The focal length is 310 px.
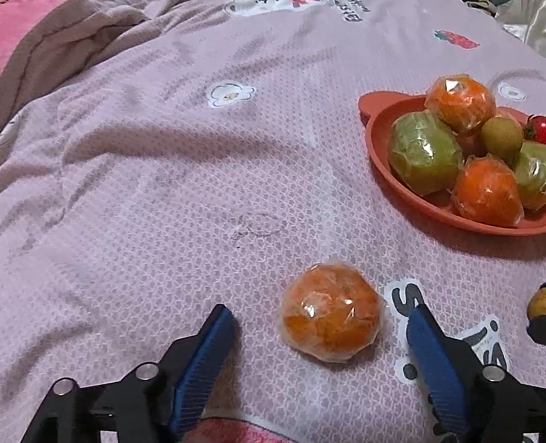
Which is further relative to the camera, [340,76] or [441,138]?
[340,76]

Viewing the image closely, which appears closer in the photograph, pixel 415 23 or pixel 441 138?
pixel 441 138

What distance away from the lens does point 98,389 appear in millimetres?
71

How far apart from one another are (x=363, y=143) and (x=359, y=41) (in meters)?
0.16

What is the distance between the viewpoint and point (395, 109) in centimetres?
19.7

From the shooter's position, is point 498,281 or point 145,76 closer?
point 498,281

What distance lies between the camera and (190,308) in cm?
12.5

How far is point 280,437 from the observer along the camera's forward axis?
99mm

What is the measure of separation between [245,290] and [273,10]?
1.215 feet

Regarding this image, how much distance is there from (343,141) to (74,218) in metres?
0.18

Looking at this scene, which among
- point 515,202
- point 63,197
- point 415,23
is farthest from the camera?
point 415,23

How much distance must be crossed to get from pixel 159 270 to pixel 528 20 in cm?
166.0

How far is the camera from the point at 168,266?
13.9 cm

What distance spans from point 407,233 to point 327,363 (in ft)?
0.26

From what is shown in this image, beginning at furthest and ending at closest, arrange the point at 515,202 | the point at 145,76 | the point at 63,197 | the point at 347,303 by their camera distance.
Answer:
the point at 145,76, the point at 63,197, the point at 515,202, the point at 347,303

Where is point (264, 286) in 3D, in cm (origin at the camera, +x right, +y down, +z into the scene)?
(-0.4, 2.8, 13.3)

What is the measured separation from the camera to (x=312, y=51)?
0.25 metres

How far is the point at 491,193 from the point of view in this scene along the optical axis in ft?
0.43

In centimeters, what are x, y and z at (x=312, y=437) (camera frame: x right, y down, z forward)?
(1.2, 8.3, 9.9)

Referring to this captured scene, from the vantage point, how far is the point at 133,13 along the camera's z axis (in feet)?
1.02

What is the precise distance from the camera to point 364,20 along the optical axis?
0.33 m

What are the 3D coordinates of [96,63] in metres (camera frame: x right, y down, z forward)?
(-0.209, -0.180, 0.284)

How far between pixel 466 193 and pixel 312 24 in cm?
27.2
